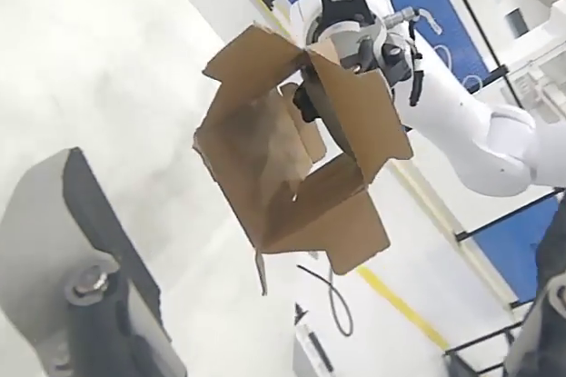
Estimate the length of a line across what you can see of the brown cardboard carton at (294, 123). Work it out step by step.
True size ≈ 12.5 cm
Opposite edges: (249, 28), (361, 262)
Size in the image = √((361 − 249)² + (262 − 28)²) = 259 px
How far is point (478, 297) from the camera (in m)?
3.815
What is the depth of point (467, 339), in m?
2.999
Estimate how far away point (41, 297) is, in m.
0.081
